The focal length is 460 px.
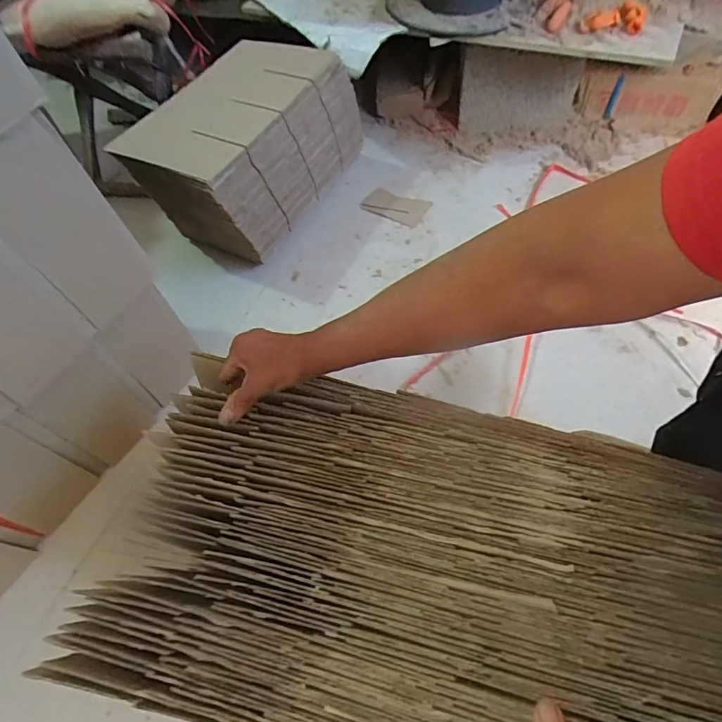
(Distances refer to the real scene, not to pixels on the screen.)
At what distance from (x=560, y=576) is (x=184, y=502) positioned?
326 mm

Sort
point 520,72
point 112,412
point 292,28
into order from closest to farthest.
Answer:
1. point 112,412
2. point 292,28
3. point 520,72

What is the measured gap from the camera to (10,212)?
1.370 ft

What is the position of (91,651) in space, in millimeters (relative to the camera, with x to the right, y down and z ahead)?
(-212, 229, 357)

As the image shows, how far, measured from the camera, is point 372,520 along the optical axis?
393 mm

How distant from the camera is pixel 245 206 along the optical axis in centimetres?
67.5

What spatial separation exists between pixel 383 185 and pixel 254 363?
646mm

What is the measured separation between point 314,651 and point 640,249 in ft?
1.153

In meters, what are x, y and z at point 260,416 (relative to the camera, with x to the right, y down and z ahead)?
(-0.101, 0.056, 0.453)

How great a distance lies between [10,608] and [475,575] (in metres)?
0.561

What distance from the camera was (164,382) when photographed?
67.1 centimetres

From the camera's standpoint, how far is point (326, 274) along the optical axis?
31.90 inches

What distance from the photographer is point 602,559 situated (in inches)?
14.32

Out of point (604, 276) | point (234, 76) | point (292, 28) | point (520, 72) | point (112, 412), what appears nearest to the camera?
point (604, 276)

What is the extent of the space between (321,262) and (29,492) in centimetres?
54.3

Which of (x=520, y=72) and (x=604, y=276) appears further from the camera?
(x=520, y=72)

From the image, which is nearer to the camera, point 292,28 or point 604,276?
point 604,276

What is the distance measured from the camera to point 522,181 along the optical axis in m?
0.899

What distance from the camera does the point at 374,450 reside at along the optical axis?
0.426m

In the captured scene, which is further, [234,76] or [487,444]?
[234,76]

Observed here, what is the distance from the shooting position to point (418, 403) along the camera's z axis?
1.471ft

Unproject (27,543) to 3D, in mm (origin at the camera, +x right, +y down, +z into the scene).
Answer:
(-417, 228, 569)

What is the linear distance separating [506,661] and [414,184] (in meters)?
0.834
